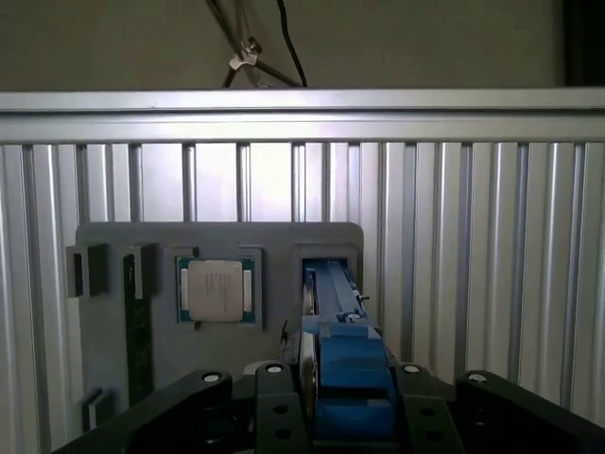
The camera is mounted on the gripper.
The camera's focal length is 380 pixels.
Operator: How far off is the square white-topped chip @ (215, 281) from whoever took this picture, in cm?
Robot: 25.1 cm
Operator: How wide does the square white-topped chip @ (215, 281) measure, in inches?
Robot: 1.4 in
